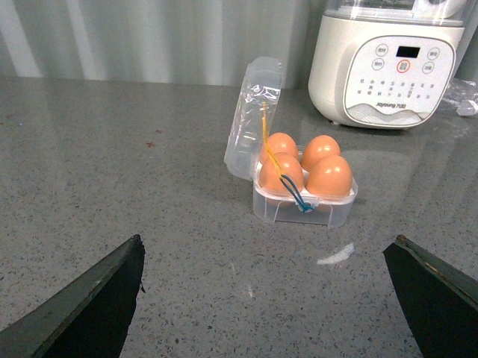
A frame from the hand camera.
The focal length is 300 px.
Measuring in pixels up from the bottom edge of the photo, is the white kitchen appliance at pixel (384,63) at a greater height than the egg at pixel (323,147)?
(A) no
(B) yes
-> B
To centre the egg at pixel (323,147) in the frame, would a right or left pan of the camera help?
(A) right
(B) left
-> A
